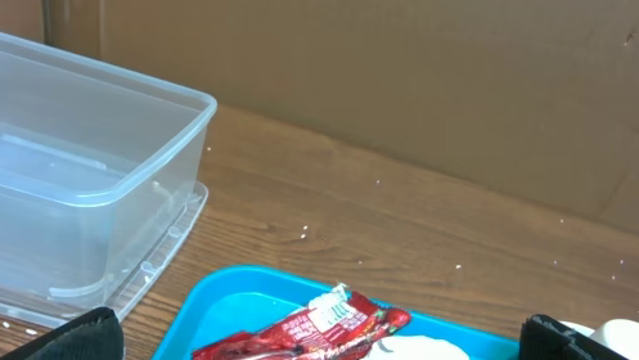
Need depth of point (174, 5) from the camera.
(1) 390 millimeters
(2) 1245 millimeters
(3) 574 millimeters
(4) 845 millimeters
(3)
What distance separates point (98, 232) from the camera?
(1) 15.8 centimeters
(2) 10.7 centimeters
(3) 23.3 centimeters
(3)
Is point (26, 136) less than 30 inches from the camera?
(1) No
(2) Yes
(2)
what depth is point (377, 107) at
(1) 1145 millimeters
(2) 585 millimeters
(2)
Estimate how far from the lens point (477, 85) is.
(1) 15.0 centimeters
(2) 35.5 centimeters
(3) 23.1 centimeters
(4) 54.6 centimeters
(4)
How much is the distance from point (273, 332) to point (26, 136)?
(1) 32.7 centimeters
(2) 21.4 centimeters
(1)
